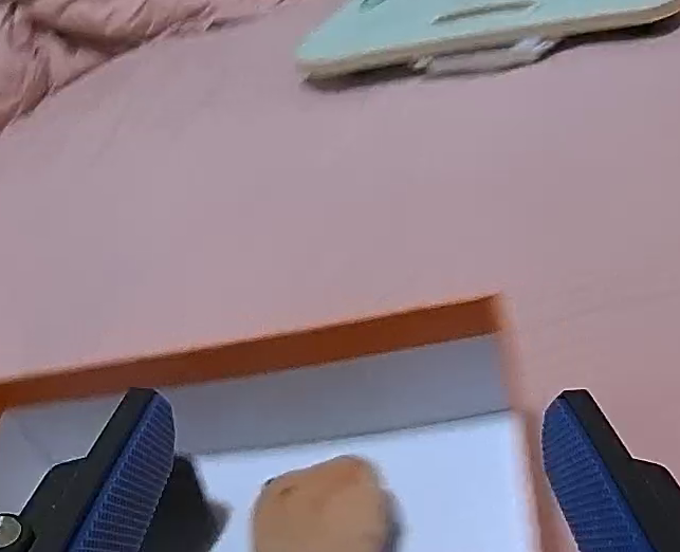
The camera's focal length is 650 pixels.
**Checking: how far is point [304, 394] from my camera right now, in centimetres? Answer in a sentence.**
The estimated depth of point [304, 394] from the camera is 26.0 centimetres.

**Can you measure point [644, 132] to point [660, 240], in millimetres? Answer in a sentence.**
The real-world distance between point [644, 132] and point [660, 240] is approximately 114 millimetres.

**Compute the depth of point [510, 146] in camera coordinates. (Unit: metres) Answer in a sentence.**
The range from the camera to point [510, 146] is 0.423 metres.

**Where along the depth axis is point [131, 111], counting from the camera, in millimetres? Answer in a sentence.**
In this image, the depth of point [131, 111] is roughly 773 millimetres.

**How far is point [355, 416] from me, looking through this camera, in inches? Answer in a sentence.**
Point [355, 416] has a depth from the camera of 10.4 inches.

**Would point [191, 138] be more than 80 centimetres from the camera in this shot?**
no

